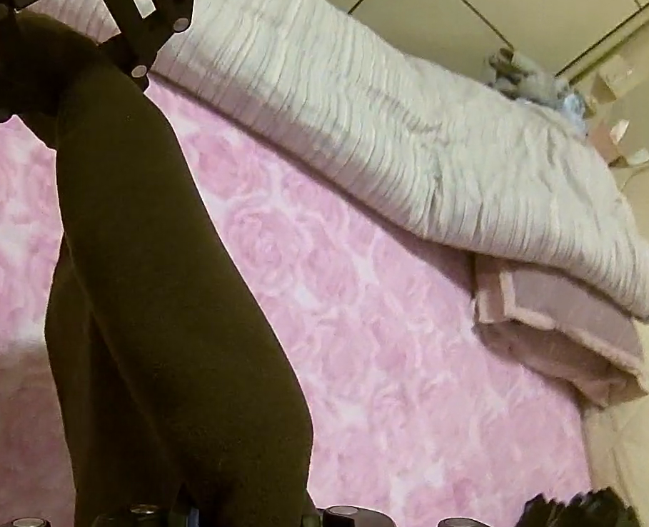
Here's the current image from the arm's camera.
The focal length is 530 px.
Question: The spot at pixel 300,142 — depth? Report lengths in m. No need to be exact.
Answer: 0.82 meters

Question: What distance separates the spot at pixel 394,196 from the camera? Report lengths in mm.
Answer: 896 millimeters

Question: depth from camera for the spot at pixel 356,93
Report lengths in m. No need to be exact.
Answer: 0.92 meters

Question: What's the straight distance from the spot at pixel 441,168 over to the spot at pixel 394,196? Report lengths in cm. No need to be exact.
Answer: 14 centimeters

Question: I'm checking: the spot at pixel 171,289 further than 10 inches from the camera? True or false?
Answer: False

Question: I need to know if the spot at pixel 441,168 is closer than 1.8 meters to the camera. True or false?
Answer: True

